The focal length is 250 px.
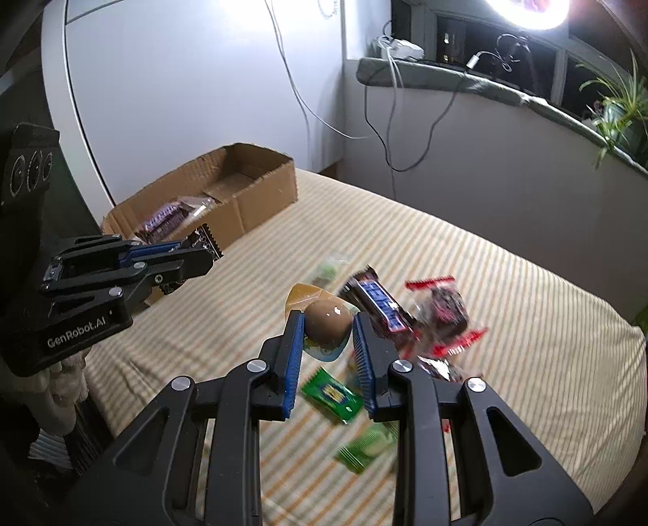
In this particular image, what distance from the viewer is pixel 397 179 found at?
66.4 centimetres

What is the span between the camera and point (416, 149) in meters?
0.573

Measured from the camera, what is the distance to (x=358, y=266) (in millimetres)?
260

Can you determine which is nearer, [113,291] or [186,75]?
[113,291]

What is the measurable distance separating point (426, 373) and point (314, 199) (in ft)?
1.010

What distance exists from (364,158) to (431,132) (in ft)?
0.746

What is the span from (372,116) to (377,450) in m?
0.688

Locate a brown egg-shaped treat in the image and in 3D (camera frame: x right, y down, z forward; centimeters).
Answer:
[327, 321], at (0.1, 3.2, 11.8)

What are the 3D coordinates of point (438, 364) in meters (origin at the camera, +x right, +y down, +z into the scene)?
(0.079, 0.078, 0.152)

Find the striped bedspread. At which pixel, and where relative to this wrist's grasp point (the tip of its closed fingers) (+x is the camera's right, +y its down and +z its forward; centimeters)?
(506,283), offset (20.5, -0.4, 10.0)

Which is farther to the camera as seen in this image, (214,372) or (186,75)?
(186,75)

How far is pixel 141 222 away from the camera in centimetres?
31.0

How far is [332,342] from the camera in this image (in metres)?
0.117

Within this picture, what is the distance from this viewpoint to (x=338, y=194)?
0.356 m

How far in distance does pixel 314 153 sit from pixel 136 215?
1.559 ft

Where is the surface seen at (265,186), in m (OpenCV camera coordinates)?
(-0.073, -0.082, 0.286)

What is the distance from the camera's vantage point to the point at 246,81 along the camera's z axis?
369 mm

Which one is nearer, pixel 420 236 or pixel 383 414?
pixel 383 414

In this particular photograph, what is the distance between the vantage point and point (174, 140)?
1.049 feet
